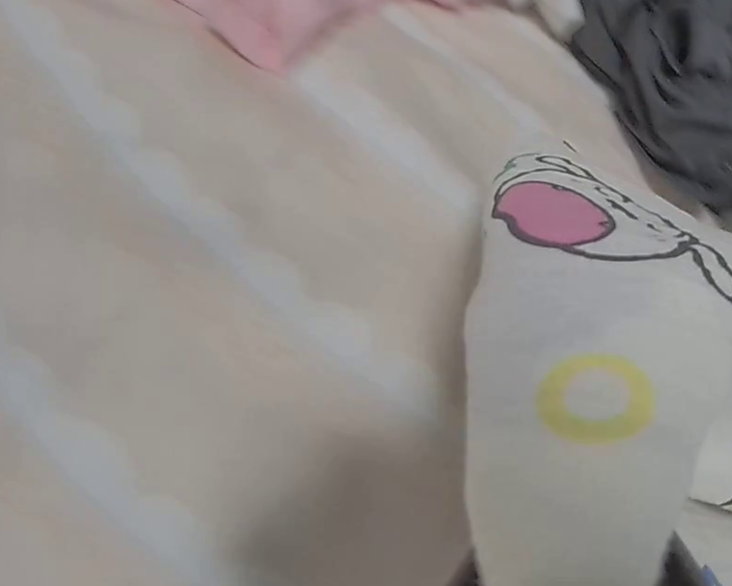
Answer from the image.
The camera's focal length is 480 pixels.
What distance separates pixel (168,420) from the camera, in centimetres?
about 14.6cm
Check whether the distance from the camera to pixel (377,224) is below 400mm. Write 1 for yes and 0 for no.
1
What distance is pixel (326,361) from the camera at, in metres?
about 0.162m
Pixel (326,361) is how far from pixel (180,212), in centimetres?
about 7.0cm
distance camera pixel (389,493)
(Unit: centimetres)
about 14.8cm
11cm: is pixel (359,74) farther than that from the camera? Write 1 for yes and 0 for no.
1
